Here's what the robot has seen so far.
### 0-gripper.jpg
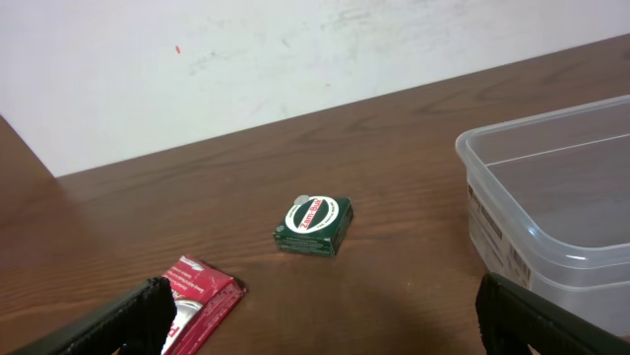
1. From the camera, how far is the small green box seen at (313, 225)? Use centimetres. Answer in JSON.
{"estimate_cm": 31.4}
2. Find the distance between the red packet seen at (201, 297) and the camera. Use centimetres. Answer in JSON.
{"estimate_cm": 26.5}
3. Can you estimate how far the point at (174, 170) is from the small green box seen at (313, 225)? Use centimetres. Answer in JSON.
{"estimate_cm": 35.0}
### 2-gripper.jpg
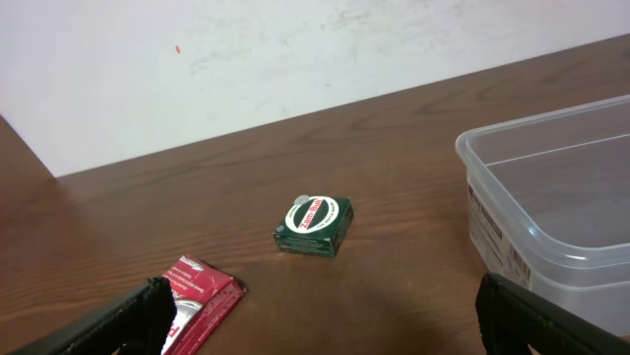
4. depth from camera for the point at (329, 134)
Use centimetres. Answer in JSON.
{"estimate_cm": 52.0}
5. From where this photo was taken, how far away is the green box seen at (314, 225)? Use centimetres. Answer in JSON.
{"estimate_cm": 31.4}
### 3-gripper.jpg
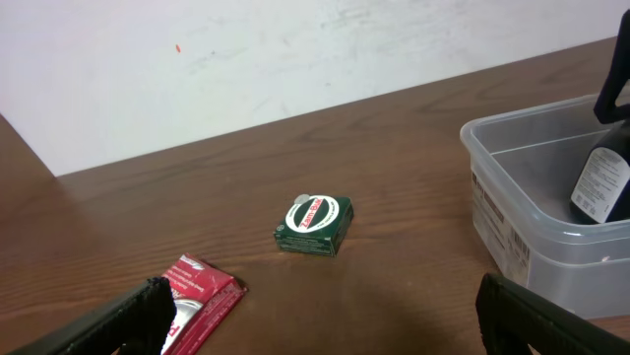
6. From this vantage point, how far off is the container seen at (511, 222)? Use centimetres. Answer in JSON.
{"estimate_cm": 19.5}
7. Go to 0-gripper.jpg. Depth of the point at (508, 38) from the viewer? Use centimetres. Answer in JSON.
{"estimate_cm": 55.1}
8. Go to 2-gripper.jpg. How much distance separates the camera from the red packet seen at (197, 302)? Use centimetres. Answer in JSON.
{"estimate_cm": 26.1}
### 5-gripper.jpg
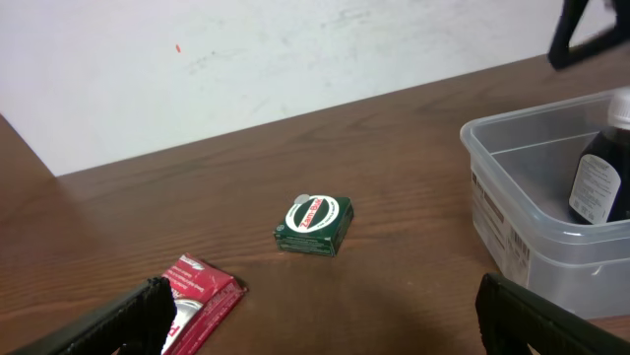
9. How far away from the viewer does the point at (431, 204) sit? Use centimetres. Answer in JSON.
{"estimate_cm": 33.7}
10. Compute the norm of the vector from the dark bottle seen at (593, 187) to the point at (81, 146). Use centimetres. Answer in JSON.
{"estimate_cm": 78.5}
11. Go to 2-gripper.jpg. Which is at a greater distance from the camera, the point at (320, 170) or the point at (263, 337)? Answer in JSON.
{"estimate": "point at (320, 170)"}
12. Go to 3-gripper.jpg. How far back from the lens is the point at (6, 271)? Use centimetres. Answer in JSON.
{"estimate_cm": 42.3}
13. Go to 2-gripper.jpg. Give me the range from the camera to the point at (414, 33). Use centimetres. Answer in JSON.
{"estimate_cm": 53.9}
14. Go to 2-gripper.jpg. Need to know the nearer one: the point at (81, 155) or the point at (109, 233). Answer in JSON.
{"estimate": "point at (109, 233)"}
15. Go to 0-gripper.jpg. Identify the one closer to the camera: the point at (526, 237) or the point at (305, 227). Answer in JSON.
{"estimate": "point at (526, 237)"}
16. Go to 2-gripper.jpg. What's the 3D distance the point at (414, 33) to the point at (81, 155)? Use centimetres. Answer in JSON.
{"estimate_cm": 67.8}
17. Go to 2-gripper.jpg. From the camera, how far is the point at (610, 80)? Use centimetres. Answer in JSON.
{"estimate_cm": 45.3}
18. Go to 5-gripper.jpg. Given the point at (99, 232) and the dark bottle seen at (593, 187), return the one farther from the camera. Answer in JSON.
{"estimate": "point at (99, 232)"}
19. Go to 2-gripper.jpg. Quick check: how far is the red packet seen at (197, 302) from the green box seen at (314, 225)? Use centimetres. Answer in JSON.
{"estimate_cm": 12.2}
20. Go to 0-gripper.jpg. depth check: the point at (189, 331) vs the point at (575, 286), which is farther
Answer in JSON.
{"estimate": "point at (189, 331)"}
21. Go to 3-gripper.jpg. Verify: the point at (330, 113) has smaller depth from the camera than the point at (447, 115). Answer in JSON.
{"estimate": false}
